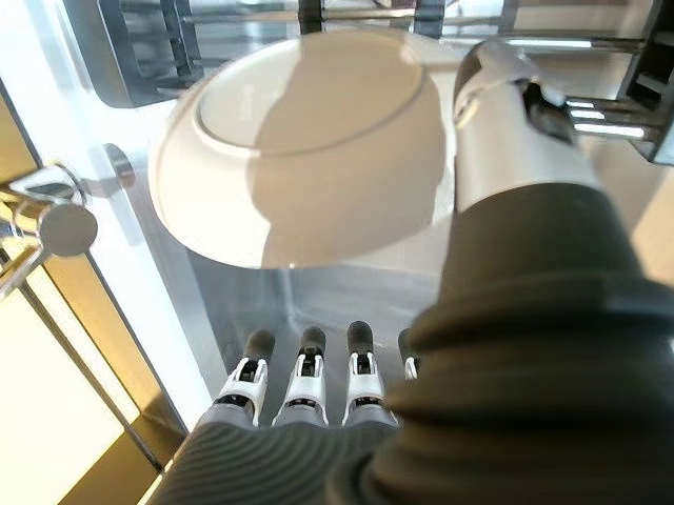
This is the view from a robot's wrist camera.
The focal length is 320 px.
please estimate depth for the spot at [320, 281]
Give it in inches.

Approx. 23.1 inches.

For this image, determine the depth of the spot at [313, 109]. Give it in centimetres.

Approx. 14.3 centimetres.

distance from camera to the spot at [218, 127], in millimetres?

Approx. 151 millimetres.

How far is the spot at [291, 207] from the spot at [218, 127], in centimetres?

Approx. 6.2 centimetres.

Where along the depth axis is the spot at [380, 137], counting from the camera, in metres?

Approx. 0.125 metres.

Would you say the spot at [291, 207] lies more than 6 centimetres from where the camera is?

Yes.

